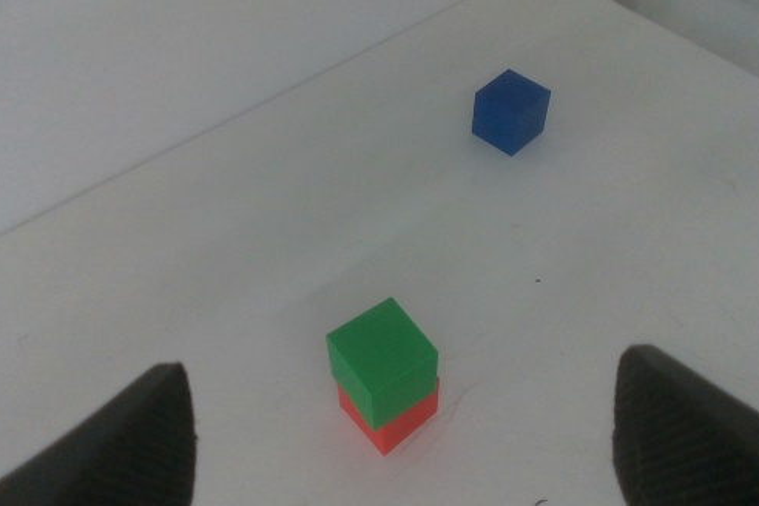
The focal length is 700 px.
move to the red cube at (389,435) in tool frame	0.3 cm left / 22.9 cm down / 28.0 cm forward
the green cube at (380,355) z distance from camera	41.9 cm
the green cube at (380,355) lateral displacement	0.8 cm left
